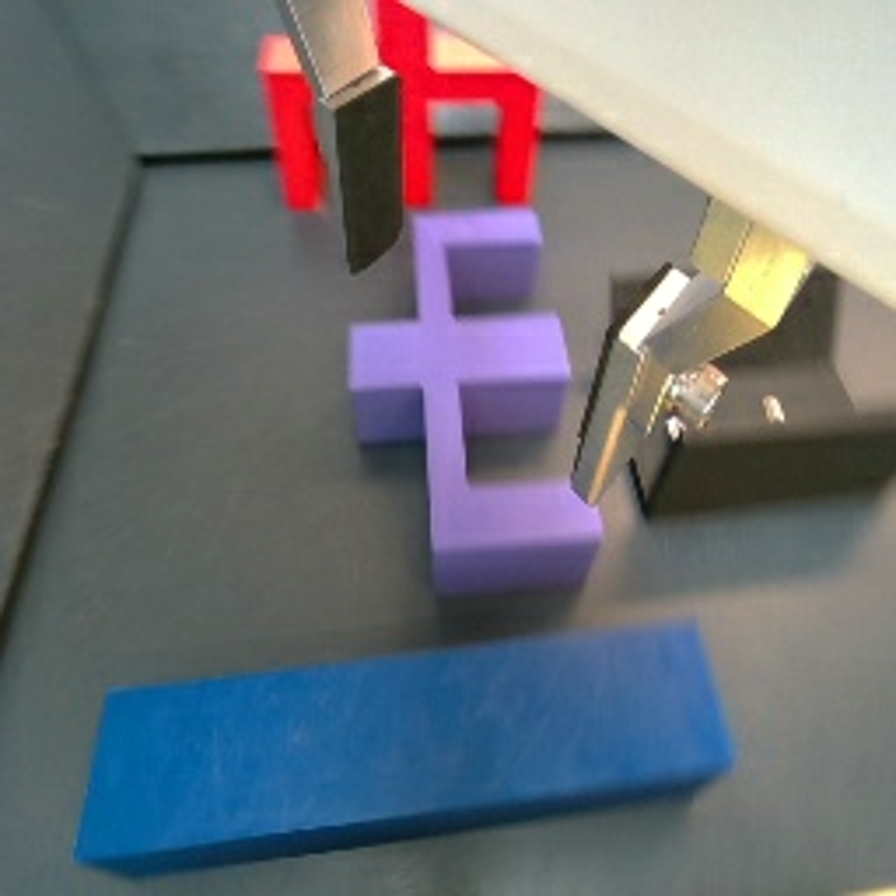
In the real world, the longest dimension of the blue bar located at (393, 747) is about 7.8 in.
From where the picture was taken, the blue bar located at (393, 747) is about 6.7 in away.
